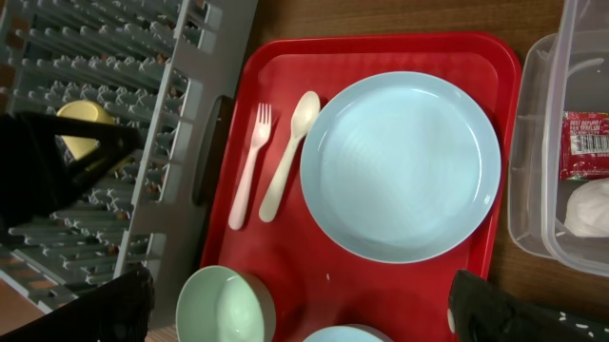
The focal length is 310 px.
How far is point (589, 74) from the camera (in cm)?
25.3
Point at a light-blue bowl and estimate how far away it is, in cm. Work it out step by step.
Location: (401, 162)
Endpoints: (301, 167), (500, 167)
Apparent size = 500 - 301 = 199 px
True size ≈ 18.4 cm
Distance = focal length · true size / apparent size = 310 · 18.4 / 199 = 28.7 cm
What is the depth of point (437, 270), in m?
0.281
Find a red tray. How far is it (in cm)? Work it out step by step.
Location: (333, 289)
Endpoints: (224, 162), (499, 207)
Apparent size = √((499 - 224)² + (207 - 162)²) = 279 px
True size ≈ 29.7 cm
Distance = focal length · true size / apparent size = 310 · 29.7 / 279 = 33.0 cm
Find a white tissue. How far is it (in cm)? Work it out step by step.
Location: (586, 221)
Endpoints: (586, 183), (586, 237)
Apparent size = 237 - 183 = 54 px
True size ≈ 3.9 cm
Distance = focal length · true size / apparent size = 310 · 3.9 / 54 = 22.4 cm
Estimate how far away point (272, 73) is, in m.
0.392
